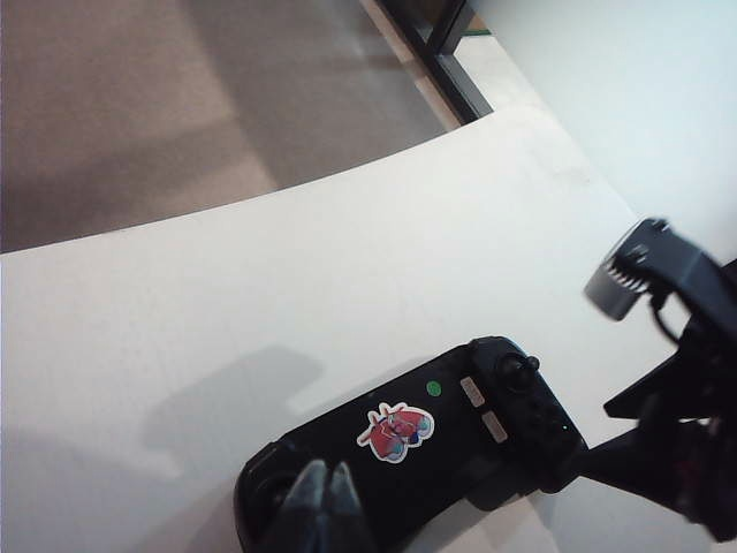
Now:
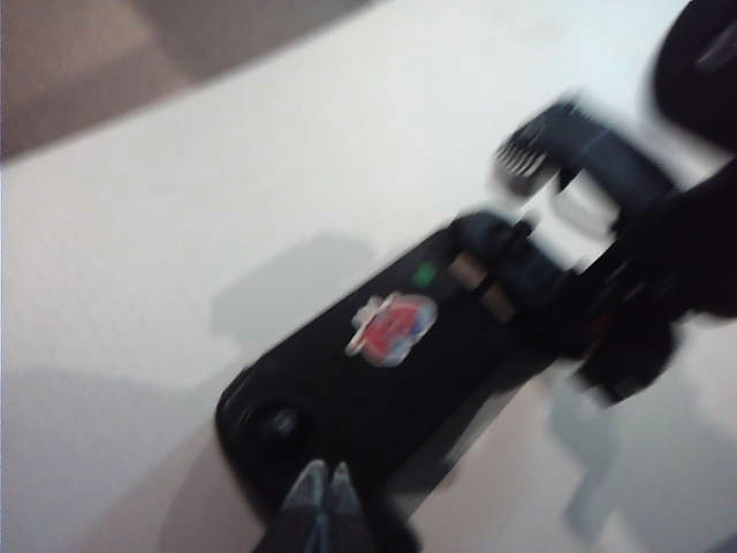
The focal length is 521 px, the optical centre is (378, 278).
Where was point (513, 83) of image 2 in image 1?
[544, 225]
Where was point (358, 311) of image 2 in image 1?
[373, 409]
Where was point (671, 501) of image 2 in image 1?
out of view
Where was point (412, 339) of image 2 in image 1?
[414, 442]
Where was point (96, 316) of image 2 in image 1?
[158, 372]
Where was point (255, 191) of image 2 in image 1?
[306, 286]
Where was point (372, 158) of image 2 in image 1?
[409, 272]
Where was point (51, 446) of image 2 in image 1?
[99, 477]
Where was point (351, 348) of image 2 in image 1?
[361, 441]
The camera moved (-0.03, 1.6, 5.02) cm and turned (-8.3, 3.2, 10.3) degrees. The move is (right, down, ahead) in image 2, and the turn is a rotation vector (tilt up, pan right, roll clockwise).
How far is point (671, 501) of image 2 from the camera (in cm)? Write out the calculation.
Match in image 1: out of view, so can't triangulate
Depth ≈ 30.7 cm
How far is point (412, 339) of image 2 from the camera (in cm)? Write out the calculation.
Match in image 1: (414, 442)
Lens distortion: small
Corrected for the turn = (414, 442) rotated by (8.3, -3.2, -10.3) degrees = (405, 356)
Disparity in y = 356 − 339 = 17 px
Pixels from centre = 356 − 278 = 78 px
Depth = (focal length × move down − pixels from centre × move ahead) / disparity = (521 × 1.6 − 78 × 5.02) / 17 = (833.6 − 391.56) / 17 = 442.04 / 17 = 26.0 cm
